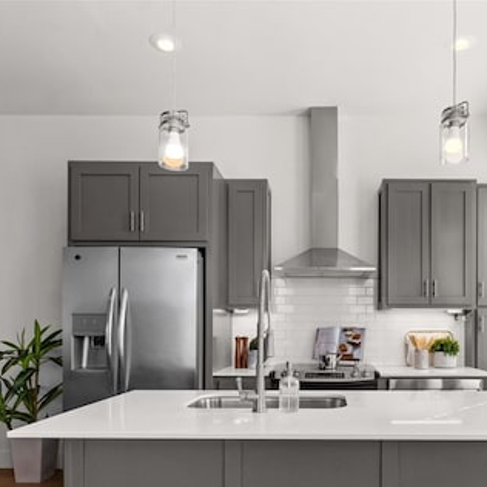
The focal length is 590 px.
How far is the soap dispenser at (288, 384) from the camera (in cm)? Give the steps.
Opposite edges: (289, 361), (288, 412)
True size ≈ 19.8 cm
Size in pixels = √((289 − 288)² + (412 − 361)²) = 51 px
Distance from the camera = focal length × true size / size in pixels = 590 × 19.8 / 51 = 229.1 cm
